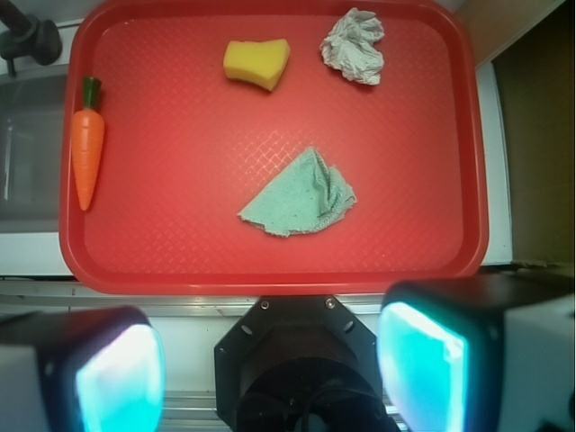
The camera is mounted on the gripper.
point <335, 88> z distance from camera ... 0.30 m.
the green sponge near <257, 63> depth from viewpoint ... 0.27 m.
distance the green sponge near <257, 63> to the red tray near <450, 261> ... 0.27 m.
